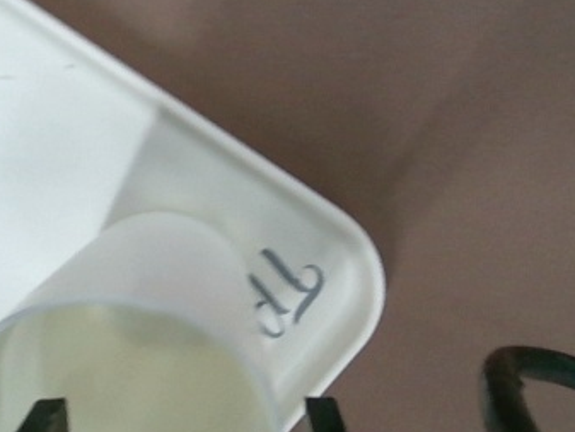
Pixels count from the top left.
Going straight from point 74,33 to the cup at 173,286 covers 8.8 centimeters.
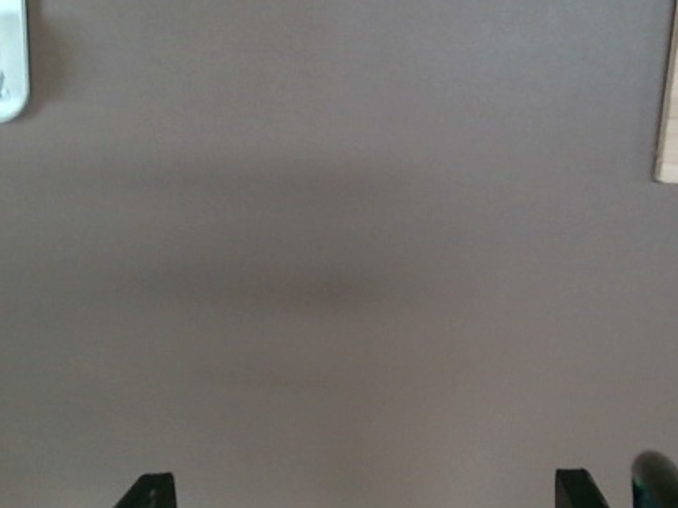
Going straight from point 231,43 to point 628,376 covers 47.7 centimeters.
